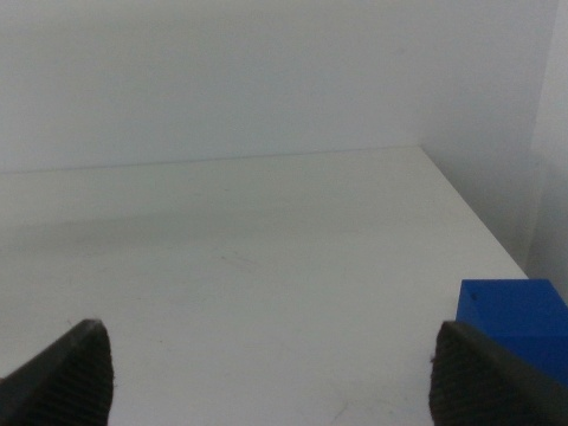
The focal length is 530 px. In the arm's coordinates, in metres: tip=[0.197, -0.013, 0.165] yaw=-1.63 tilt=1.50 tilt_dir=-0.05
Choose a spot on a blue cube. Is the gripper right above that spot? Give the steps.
Blue cube: pixel (514, 308)
Going straight down, the gripper lands: below the image
Error right in the image ≈ 0.135 m
Error up in the image ≈ 0.154 m
Image right, in the arm's axes = (cos(yaw), sin(yaw)) = (cos(-1.63), sin(-1.63)) = (-0.059, -0.998)
Image up, in the arm's axes = (-sin(yaw), cos(yaw)) = (0.998, -0.059)
Move = error right * image right + error up * image up = 0.135 * (-0.059, -0.998) + 0.154 * (0.998, -0.059) = (0.146, -0.144) m
Target = tip + move = (0.197, -0.013) + (0.146, -0.144) = (0.343, -0.157) m
Length of the move = sqrt(0.146^2 + (-0.144)^2) = 0.205 m
Lined up (within 0.02 m)? 0.205 >= 0.02, so no
